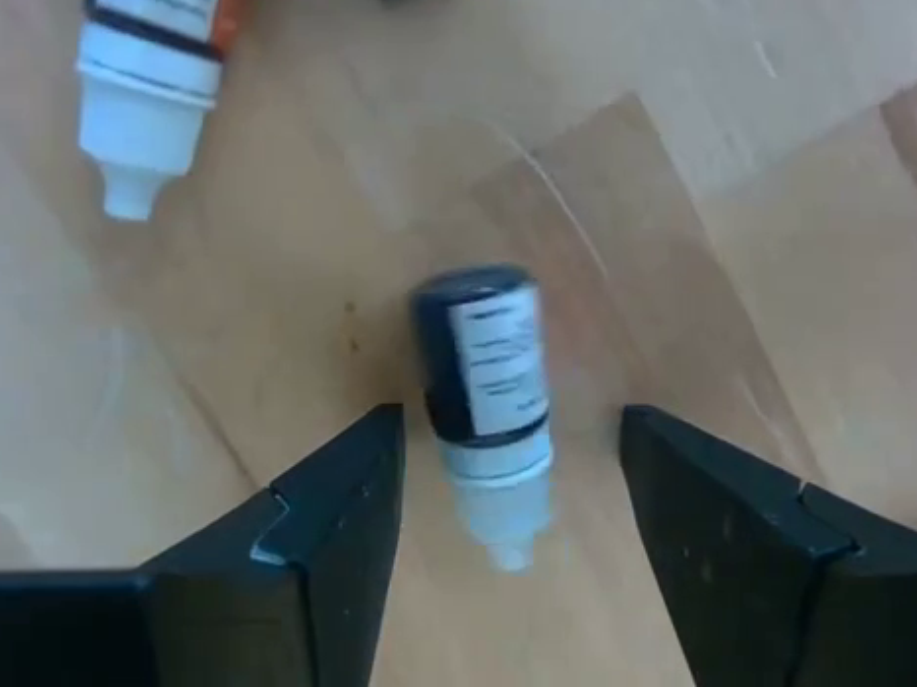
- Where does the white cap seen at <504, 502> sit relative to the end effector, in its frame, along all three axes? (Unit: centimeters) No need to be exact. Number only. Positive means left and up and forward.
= 0, 0, -1
